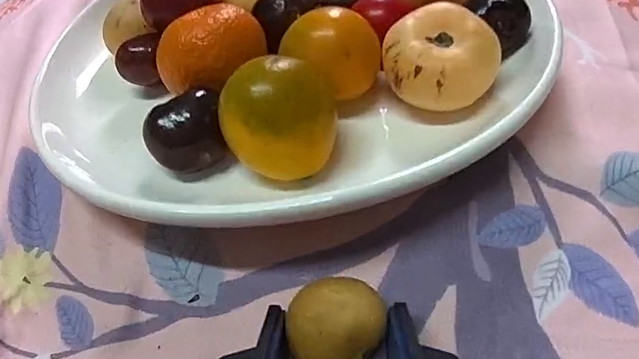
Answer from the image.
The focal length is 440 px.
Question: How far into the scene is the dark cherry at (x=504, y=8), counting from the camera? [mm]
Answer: 162 mm

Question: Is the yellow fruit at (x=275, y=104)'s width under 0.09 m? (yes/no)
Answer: yes

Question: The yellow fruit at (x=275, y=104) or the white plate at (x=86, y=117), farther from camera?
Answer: the white plate

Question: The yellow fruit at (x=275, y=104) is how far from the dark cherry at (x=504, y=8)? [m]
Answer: 0.109 m

